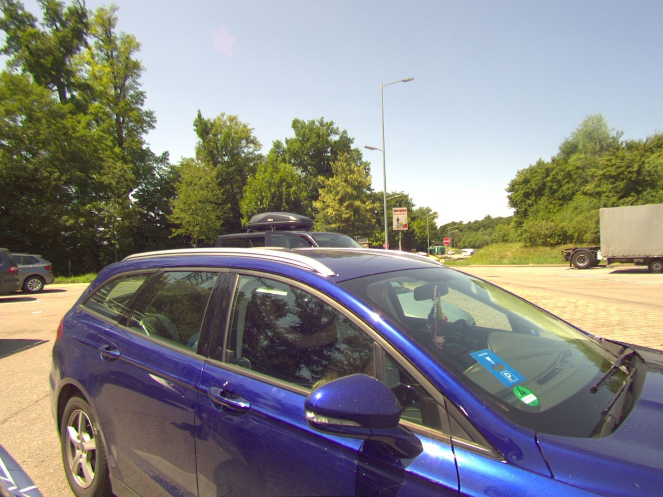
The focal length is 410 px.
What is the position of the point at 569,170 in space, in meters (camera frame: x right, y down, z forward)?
(27.75, -8.81, 48.73)

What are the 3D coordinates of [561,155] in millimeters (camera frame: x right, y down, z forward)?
(32642, -12857, 59547)

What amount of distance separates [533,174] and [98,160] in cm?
4389

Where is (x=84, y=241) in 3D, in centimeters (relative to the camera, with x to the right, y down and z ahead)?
(-1582, -45, 2613)

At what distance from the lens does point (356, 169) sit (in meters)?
24.5

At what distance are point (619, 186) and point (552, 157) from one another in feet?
49.6

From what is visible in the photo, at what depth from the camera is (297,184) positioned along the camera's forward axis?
3668cm

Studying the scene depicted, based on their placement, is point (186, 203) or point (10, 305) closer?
point (10, 305)

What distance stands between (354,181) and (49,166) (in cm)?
1848

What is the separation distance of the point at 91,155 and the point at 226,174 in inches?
650

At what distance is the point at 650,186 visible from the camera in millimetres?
35277

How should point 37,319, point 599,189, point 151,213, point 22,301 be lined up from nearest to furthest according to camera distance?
1. point 37,319
2. point 22,301
3. point 599,189
4. point 151,213

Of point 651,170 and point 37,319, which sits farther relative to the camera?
point 651,170

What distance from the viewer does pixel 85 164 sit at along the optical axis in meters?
28.1

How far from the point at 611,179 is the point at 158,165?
142 feet

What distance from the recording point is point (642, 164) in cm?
3514

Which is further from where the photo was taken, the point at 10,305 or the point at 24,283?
the point at 24,283

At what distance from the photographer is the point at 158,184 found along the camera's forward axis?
38470 millimetres

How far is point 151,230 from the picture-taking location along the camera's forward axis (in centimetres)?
3683

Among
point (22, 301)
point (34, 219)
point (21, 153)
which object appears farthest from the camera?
point (21, 153)

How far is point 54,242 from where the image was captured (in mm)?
27151

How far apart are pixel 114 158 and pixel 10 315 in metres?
24.0

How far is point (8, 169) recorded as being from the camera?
72.1 feet
